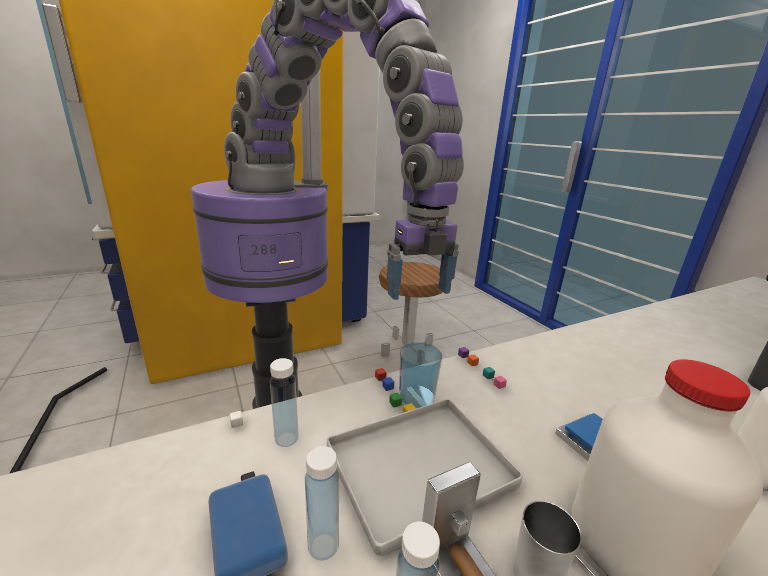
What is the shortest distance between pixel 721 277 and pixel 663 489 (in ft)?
7.780

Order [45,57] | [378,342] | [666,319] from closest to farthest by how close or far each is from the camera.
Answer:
1. [666,319]
2. [378,342]
3. [45,57]

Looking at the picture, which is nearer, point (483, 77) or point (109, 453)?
point (109, 453)

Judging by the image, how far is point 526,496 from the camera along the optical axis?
0.625 meters

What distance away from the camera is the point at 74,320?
2.858 m

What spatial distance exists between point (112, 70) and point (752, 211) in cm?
320.8

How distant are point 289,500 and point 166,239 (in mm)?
1782

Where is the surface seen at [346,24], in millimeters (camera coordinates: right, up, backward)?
(-61, 430, -609)

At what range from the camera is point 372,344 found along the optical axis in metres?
2.747

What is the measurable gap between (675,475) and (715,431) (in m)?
0.070

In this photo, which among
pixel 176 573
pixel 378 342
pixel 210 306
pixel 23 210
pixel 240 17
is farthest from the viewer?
pixel 23 210

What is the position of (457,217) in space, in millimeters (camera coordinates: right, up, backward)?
(827, 793, -4202)

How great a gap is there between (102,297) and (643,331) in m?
3.862

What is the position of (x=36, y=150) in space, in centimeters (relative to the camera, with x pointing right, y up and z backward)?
(-303.2, 120.0, -325.9)

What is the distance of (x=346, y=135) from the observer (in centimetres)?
235.9

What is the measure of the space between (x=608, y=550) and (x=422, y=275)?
196.6cm

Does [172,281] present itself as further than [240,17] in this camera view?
Yes

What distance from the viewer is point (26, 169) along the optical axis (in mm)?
3275

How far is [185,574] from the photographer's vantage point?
19.42 inches

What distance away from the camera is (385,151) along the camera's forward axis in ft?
15.470

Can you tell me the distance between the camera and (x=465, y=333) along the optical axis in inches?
116.82

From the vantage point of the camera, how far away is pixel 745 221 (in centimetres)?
201.9
